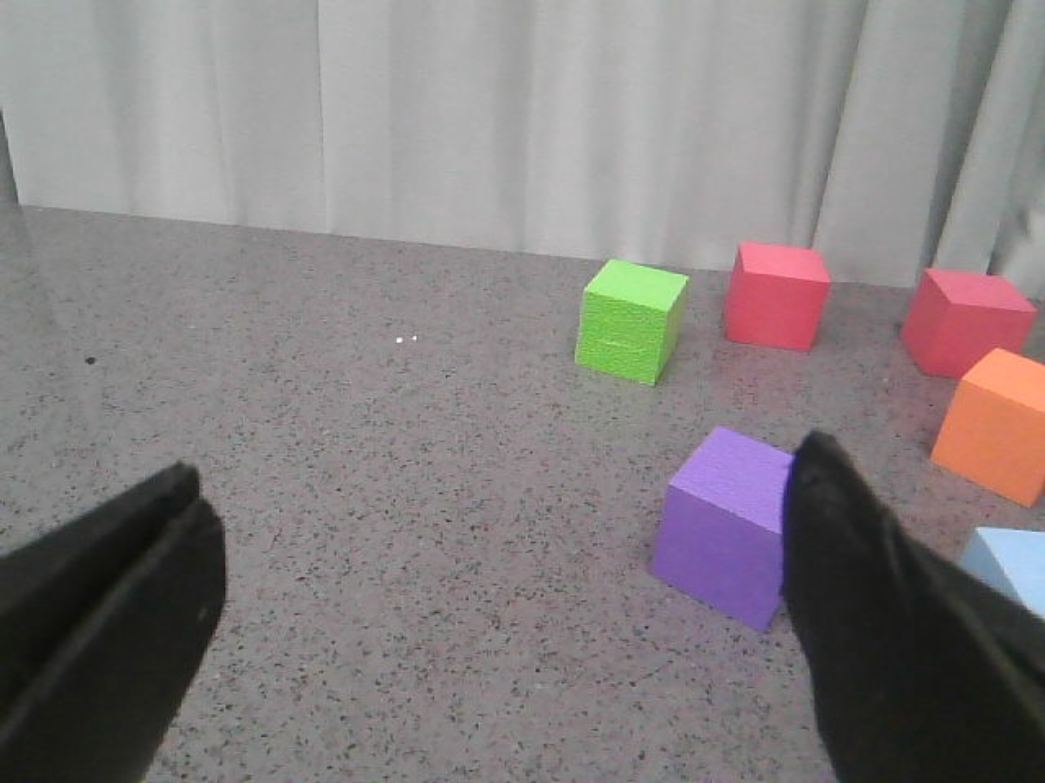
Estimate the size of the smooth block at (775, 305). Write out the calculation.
Real size ~ 7.8 cm
Endpoints: (770, 344), (784, 246)
Apparent size = sqrt((784 - 770)**2 + (344 - 246)**2) = 99 px
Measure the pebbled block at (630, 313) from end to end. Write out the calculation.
Real size ~ 8.0 cm
Endpoints: (616, 374), (642, 266)
Apparent size = sqrt((642 - 616)**2 + (374 - 266)**2) = 111 px
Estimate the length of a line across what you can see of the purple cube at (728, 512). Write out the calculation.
Real size ~ 8.4 cm
Endpoints: (711, 606), (743, 436)
Apparent size = sqrt((743 - 711)**2 + (606 - 436)**2) = 173 px
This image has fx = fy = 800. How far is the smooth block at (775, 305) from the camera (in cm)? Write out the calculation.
Distance from the camera = focal length * real size / apparent size = 800 * 7.8 / 99 = 63.0 cm
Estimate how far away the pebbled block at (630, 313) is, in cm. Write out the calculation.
Distance from the camera = focal length * real size / apparent size = 800 * 8.0 / 111 = 57.7 cm
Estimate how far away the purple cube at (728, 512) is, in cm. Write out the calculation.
Distance from the camera = focal length * real size / apparent size = 800 * 8.4 / 173 = 38.8 cm
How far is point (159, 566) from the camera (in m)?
0.081
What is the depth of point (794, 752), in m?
0.325
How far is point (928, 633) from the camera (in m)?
0.074
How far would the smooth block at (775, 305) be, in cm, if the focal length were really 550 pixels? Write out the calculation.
Distance from the camera = focal length * real size / apparent size = 550 * 7.8 / 99 = 43.3 cm
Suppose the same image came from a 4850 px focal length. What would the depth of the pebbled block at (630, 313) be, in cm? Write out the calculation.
Distance from the camera = focal length * real size / apparent size = 4850 * 8.0 / 111 = 349.5 cm
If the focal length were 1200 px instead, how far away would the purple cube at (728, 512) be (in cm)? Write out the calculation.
Distance from the camera = focal length * real size / apparent size = 1200 * 8.4 / 173 = 58.3 cm
